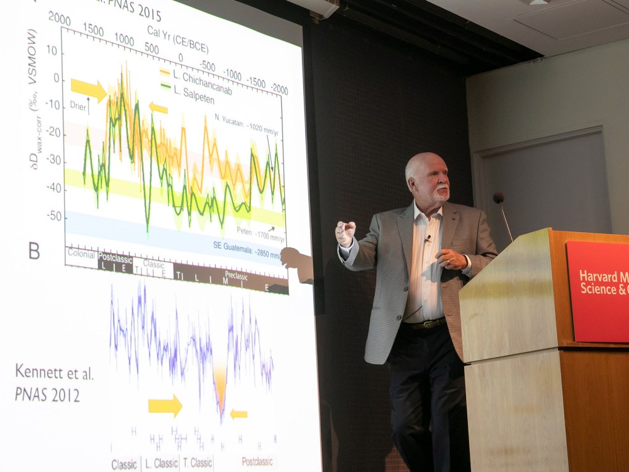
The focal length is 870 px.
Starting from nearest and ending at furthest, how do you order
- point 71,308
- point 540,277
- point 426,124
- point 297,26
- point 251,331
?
1. point 540,277
2. point 71,308
3. point 251,331
4. point 297,26
5. point 426,124

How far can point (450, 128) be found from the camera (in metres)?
5.46

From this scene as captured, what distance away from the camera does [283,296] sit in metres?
3.93

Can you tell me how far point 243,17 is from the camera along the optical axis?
4.07 m

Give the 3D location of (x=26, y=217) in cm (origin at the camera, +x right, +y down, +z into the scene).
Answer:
(-99, -6, 301)

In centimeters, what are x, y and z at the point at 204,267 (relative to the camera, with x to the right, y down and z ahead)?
(-45, 13, 359)

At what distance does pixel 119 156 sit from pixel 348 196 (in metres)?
1.55

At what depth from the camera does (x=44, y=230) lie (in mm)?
3053

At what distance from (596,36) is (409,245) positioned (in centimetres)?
209

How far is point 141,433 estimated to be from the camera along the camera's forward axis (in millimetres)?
3185

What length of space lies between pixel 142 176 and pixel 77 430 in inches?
40.1

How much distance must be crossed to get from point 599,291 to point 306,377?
1788 mm

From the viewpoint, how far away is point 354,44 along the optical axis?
4.90m

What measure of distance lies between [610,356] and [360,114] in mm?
2659

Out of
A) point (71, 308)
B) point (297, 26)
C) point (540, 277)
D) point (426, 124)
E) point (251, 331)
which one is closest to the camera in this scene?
point (540, 277)

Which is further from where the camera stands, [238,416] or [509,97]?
[509,97]

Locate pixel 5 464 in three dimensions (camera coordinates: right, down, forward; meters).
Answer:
(-0.97, 0.72, 2.76)

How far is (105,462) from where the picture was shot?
10.0 ft

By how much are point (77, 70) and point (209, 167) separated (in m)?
0.69

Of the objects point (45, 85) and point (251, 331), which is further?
point (251, 331)

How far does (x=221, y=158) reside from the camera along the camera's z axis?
149 inches

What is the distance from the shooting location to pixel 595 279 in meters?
2.47

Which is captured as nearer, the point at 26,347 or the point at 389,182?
the point at 26,347
